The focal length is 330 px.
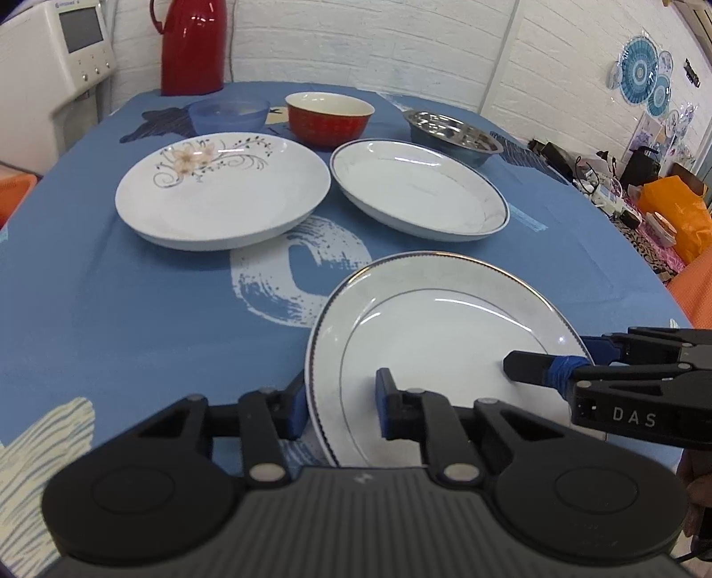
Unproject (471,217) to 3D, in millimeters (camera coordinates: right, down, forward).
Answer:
(102, -78, 312)

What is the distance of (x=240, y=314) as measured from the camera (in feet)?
0.626

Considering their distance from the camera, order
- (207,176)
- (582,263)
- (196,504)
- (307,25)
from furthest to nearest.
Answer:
(307,25) > (582,263) > (207,176) > (196,504)

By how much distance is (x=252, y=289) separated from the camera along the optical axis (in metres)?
0.206

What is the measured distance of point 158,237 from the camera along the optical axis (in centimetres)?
17.5

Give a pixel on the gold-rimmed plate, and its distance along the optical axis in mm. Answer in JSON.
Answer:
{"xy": [444, 338], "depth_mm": 194}

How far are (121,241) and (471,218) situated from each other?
0.317 metres

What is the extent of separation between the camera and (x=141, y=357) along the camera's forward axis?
15.4cm

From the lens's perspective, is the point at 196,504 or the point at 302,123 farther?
the point at 302,123

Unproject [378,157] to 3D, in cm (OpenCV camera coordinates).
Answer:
(1.2, -15.3, 34.4)

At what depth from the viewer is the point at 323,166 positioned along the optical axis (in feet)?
0.893

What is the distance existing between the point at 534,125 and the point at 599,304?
34.71 inches

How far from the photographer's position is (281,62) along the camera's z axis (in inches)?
23.69

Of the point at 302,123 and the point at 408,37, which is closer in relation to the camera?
the point at 302,123

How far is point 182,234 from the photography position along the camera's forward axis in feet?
0.720

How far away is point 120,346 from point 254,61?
0.712 m

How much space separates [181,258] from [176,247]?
0.026m

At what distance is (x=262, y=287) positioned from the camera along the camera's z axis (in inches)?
8.23
